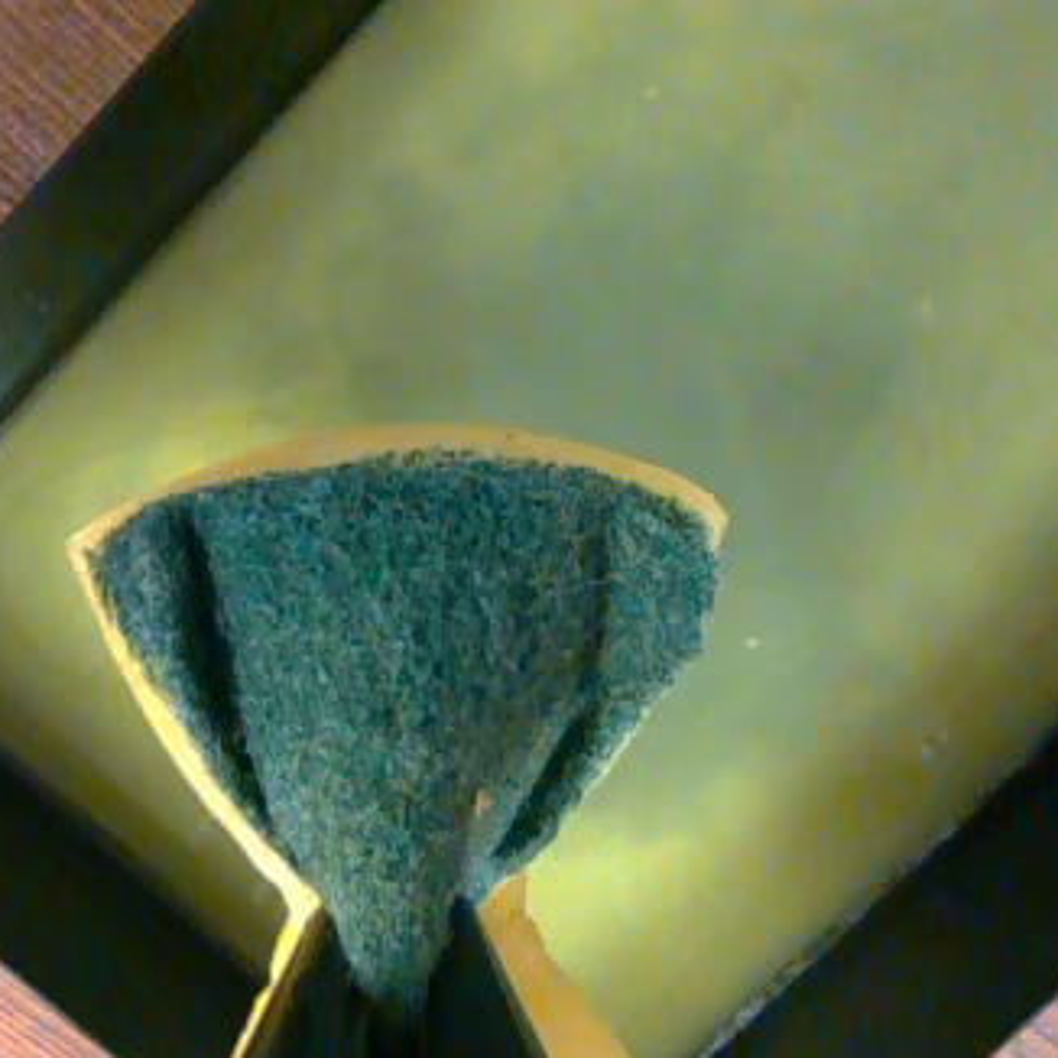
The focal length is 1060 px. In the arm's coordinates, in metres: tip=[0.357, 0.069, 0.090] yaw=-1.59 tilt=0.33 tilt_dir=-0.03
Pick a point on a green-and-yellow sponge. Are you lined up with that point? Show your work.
Green-and-yellow sponge: at (404, 653)
Going straight down, the gripper lands at: (396, 704)
Offset right in the image ≈ 0.000 m
Offset up in the image ≈ 0.029 m
Image right, in the arm's axes = (cos(yaw), sin(yaw)) = (cos(-1.59), sin(-1.59)) = (-0.019, -1.000)
Image up, in the arm's axes = (-sin(yaw), cos(yaw)) = (1.000, -0.019)
Move = offset right × image right + offset up × image up = 0.000 × (-0.019, -1.000) + 0.029 × (1.000, -0.019) = (0.029, -0.001) m
Goal = tip + move = (0.357, 0.069) + (0.029, -0.001) = (0.386, 0.068) m
Length of the move = √(0.029² + (-0.001)²) = 0.029 m
Lined up (within 0.02 m)? 0.029 ≥ 0.02, so no
